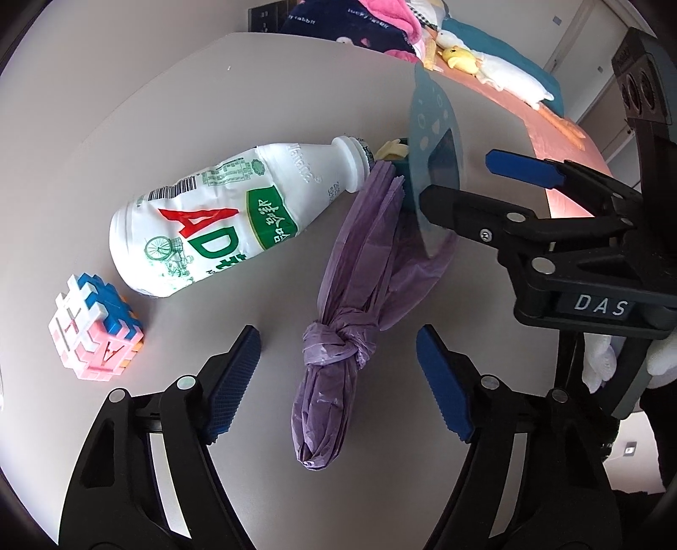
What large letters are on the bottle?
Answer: It has a red A and a green D printed on it.
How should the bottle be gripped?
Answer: gently, around its middle
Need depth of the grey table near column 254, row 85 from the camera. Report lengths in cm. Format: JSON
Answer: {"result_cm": 19.3}
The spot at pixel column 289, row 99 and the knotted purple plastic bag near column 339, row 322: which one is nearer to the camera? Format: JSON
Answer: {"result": "knotted purple plastic bag near column 339, row 322"}
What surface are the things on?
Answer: a smooth grey tabletop
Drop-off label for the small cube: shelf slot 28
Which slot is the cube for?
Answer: slot 28
